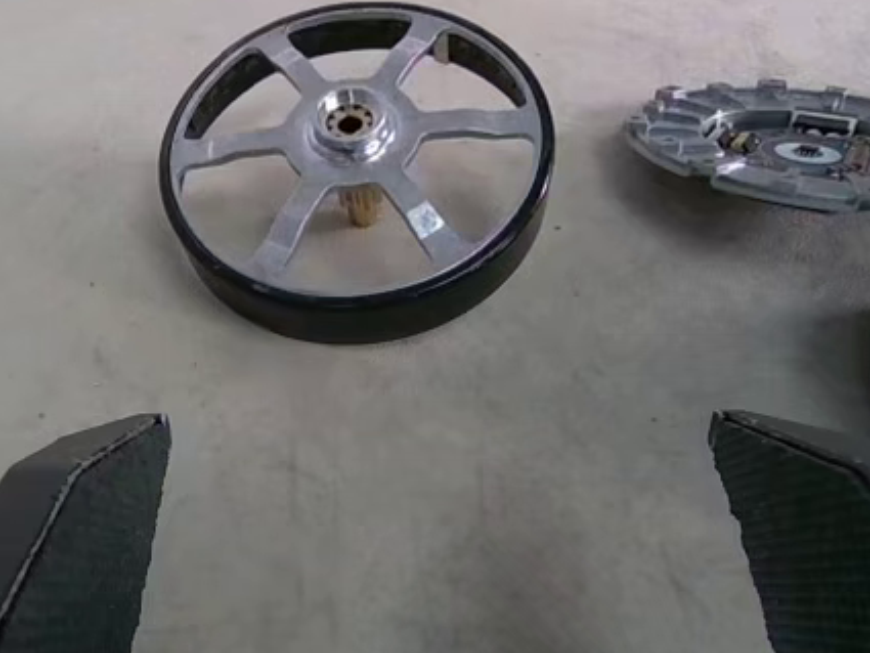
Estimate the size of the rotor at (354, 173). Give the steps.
True size: about 7.4 cm
Edges: (158, 173), (549, 173)
Size in the image = 549 - 158 = 391 px
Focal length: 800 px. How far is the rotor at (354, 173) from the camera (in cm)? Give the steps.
Depth = focal length * true size / size in the image = 800 * 7.4 / 391 = 15.1 cm
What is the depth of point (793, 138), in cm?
17.5
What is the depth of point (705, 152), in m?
0.166
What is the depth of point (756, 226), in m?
0.170
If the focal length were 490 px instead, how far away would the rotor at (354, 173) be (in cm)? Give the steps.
Depth = focal length * true size / size in the image = 490 * 7.4 / 391 = 9.3 cm
